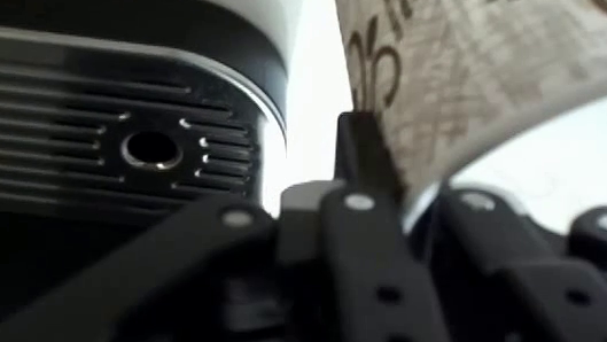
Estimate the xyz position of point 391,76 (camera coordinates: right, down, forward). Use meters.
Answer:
(0.016, -0.017, 0.154)

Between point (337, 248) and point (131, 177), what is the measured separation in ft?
0.92

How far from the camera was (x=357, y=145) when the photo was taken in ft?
0.50

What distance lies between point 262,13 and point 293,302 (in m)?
0.24

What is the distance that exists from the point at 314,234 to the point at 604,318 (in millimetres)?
44

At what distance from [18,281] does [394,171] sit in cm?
27.8

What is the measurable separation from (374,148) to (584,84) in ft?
0.13

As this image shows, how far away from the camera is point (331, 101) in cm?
39.8

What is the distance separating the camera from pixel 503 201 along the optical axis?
0.13m

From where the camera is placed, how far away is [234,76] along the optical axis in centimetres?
33.4

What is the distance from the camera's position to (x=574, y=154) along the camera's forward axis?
7.40 inches

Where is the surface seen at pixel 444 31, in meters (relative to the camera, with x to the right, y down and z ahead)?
(0.024, -0.024, 0.146)

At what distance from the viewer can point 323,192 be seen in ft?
0.47

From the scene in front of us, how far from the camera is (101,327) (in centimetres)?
9.8

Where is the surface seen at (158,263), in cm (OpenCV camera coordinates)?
(-1.9, 1.2, 11.1)

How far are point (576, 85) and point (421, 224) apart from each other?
3.2cm

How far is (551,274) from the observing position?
10.7cm

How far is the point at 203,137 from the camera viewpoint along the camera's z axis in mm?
358
